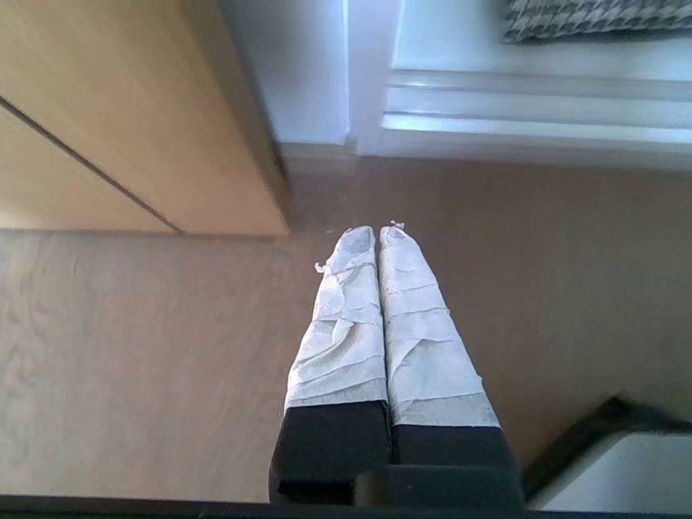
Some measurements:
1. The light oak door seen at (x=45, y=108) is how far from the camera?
32.2 centimeters
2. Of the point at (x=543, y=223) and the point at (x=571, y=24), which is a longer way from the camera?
the point at (x=543, y=223)
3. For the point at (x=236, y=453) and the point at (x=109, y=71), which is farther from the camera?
the point at (x=236, y=453)
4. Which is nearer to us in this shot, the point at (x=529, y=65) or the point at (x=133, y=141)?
the point at (x=133, y=141)
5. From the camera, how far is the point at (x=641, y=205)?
69.7 centimeters
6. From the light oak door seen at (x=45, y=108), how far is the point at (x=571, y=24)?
58.7 centimeters
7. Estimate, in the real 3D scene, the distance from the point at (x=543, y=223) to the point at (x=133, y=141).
55.7 centimeters
